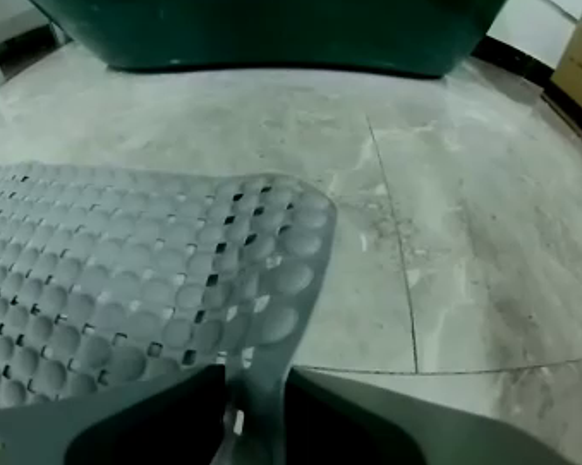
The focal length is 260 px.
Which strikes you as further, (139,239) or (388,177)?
(388,177)

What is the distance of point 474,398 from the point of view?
0.478 ft

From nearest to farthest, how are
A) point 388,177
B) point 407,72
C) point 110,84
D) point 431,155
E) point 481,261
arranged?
point 481,261
point 388,177
point 431,155
point 110,84
point 407,72

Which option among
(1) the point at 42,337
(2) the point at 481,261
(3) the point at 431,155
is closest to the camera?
(1) the point at 42,337

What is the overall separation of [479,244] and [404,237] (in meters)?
0.084

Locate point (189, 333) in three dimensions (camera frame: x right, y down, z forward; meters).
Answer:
(-0.064, 0.065, 0.150)

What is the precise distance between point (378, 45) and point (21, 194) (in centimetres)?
56.5

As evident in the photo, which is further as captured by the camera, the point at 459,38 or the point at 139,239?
the point at 459,38

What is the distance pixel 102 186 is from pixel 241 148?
0.494 ft

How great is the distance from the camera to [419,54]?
40.7 centimetres

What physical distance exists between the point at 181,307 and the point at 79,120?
353 millimetres

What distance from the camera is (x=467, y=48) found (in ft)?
1.345

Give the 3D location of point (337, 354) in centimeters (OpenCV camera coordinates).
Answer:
(3.1, 7.7, 15.7)

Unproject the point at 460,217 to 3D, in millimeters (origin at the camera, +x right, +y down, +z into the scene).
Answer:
(172, -17, 245)

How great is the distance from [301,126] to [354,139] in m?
0.066

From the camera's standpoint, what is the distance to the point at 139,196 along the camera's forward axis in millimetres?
214

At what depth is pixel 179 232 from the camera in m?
0.195

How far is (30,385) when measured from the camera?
0.353ft

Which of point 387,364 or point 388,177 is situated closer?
point 387,364

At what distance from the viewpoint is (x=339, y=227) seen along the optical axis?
8.63 inches

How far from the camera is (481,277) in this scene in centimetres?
20.6

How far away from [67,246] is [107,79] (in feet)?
1.348

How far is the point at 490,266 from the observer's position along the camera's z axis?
214 mm
